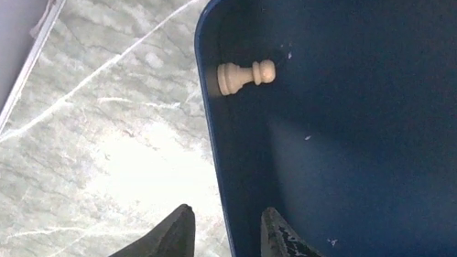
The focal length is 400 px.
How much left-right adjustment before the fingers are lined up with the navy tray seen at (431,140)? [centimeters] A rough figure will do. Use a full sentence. Laterally, the navy tray seen at (431,140) lies away from the gripper tips by 10 centimetres to the right.
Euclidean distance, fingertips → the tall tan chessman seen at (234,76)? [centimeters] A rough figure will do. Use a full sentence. Distance from the claw tips to the tall tan chessman seen at (234,76) is estimated at 8 centimetres.
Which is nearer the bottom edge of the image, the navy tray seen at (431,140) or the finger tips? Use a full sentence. The finger tips are nearer the bottom of the image than the navy tray seen at (431,140).
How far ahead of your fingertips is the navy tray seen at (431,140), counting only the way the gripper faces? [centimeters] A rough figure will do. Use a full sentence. Along the gripper's pointing direction, the navy tray seen at (431,140) lies ahead of the fingertips by 6 centimetres.
